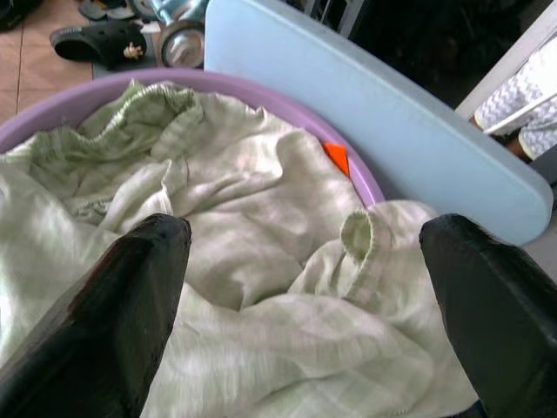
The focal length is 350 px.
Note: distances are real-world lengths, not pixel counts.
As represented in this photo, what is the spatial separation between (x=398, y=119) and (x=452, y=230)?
236mm

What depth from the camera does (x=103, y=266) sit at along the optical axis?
68 millimetres

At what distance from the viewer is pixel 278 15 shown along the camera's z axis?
1.044 feet

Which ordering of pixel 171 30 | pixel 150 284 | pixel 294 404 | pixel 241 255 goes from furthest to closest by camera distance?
pixel 171 30 > pixel 241 255 > pixel 294 404 > pixel 150 284

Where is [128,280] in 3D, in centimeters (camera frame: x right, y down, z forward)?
(-2.8, 1.4, 6.5)

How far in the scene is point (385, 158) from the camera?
33.0 cm

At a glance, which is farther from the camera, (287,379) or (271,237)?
(271,237)

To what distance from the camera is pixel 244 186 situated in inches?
11.11

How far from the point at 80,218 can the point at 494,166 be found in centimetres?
31.5

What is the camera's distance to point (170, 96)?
303 mm

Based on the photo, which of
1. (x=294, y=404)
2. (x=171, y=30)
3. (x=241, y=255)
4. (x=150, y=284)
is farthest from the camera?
(x=171, y=30)

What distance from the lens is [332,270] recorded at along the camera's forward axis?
0.22 meters

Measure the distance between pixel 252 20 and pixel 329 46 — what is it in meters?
0.08

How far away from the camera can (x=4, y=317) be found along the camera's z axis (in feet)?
0.55

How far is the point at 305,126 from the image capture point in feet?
1.08

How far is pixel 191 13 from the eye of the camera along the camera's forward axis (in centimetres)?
104.2

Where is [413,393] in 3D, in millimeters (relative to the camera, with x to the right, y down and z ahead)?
(69, 96, 181)

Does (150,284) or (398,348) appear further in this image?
(398,348)

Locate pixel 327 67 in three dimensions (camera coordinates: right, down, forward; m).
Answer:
(0.043, -0.124, 0.316)

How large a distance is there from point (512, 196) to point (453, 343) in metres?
0.25

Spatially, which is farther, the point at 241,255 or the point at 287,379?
the point at 241,255

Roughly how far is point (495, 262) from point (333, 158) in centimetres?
25.1

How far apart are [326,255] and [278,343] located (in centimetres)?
7.8
